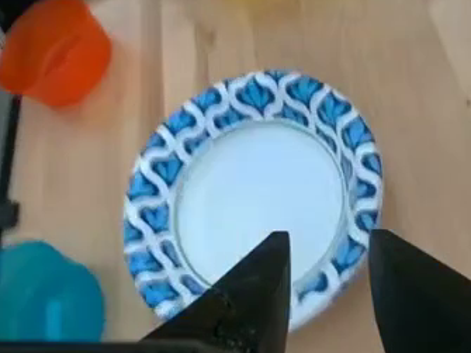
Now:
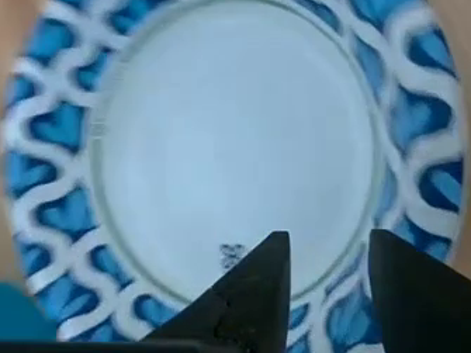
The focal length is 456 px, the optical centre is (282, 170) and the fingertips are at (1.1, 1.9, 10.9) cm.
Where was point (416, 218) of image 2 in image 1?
[351, 235]
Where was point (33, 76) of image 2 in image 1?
[164, 136]
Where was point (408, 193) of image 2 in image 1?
[350, 224]
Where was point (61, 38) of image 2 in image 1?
[188, 121]
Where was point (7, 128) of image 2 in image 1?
[142, 160]
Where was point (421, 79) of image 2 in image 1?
[366, 174]
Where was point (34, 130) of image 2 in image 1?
[155, 165]
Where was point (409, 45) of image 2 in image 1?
[364, 160]
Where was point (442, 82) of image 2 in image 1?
[374, 177]
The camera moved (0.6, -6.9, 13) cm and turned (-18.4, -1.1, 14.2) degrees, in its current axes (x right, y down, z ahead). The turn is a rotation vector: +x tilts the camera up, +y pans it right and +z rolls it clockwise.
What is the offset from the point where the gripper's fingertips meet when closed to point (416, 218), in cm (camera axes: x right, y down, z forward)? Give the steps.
Same point in image 1: (351, 235)
Lens distortion: small
With the camera's turn undone = (351, 235) rotated by (18.4, 1.1, -14.2) degrees = (357, 68)
Shift in y = 68 - 218 = -150 px
Pixels from centre = 68 - 170 = -102 px
Depth = (focal length × move down - pixels from centre × move ahead) / shift = (456 × (-6.9) - (-102) × 13) / (-150) = (-3146.4 - (-1326)) / (-150) = -1820.4 / (-150) = 12.1 cm
Right of the camera = (x - centre x) × depth / focal length = (416 - 282) × 12.1 / 456 = 3.6 cm
Down from the camera = (y - centre y) × depth / focal length = (218 - 170) × 12.1 / 456 = 1.3 cm
Offset = (right, down, depth) - fingertips = (3.6, 1.3, 12.1) - (1.1, 1.9, 10.9) = (2.5, -0.6, 1.2) cm
Between the fingers? maybe
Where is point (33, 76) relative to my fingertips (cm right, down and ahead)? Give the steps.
Same point in image 1: (164, 136)
Lens distortion: small
With the camera's turn undone = (164, 136) rotated by (18.4, 1.1, -14.2) degrees = (142, 14)
Shift in x = 142 - 33 = 109 px
Pixels from centre = 142 - 282 = -140 px
Depth = (focal length × move right - pixels from centre × move ahead) / shift = (456 × 0.6 - (-140) × 13) / 109 = (273.6 - (-1820)) / 109 = 2093.6 / 109 = 19.2 cm
Right of the camera = (x - centre x) × depth / focal length = (33 - 282) × 19.2 / 456 = -10.5 cm
Down from the camera = (y - centre y) × depth / focal length = (76 - 170) × 19.2 / 456 = -4.0 cm
Offset = (right, down, depth) - fingertips = (-10.5, -4.0, 19.2) - (1.1, 1.9, 10.9) = (-11.6, -5.9, 8.3) cm
Between the fingers? no
